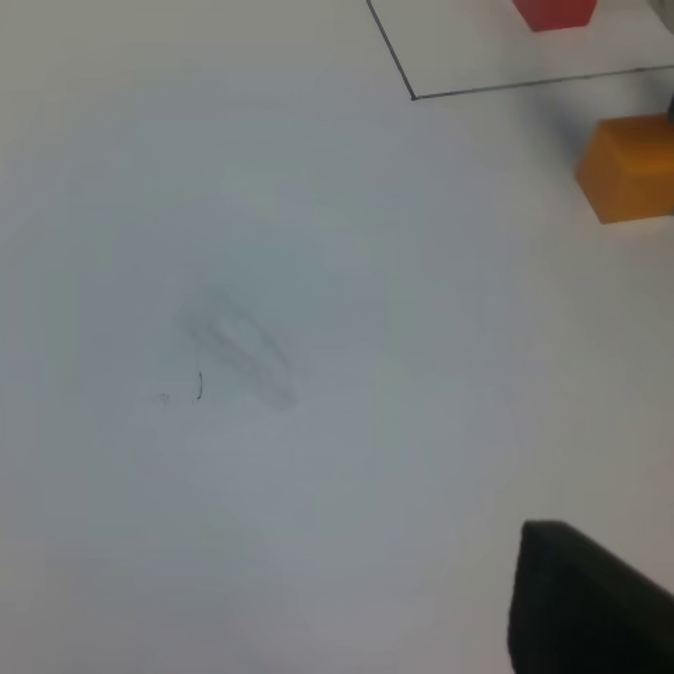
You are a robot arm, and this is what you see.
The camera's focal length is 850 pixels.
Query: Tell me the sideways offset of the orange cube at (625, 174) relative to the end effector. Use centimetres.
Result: 20.0 cm to the right
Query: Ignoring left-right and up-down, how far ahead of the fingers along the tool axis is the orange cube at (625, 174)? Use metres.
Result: 0.337 m
